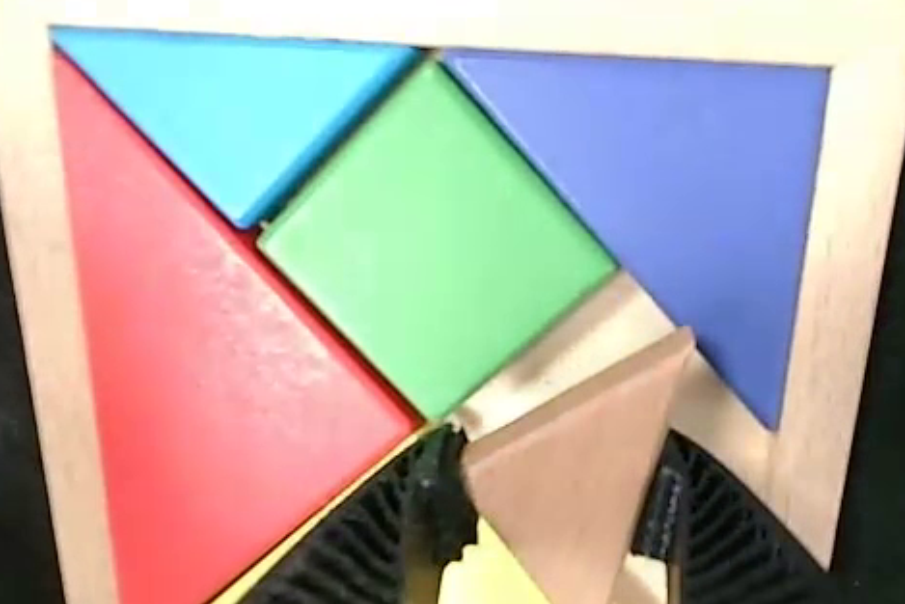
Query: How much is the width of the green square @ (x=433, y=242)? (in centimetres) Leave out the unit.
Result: 3.5
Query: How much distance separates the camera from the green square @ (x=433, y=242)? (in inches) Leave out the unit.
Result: 4.7
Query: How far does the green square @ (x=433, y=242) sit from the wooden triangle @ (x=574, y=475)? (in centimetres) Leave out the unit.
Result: 3.7
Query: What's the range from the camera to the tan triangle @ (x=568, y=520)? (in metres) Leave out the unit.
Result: 0.116
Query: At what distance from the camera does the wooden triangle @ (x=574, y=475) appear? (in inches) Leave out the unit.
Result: 4.5
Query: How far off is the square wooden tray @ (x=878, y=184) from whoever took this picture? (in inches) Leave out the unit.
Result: 4.5
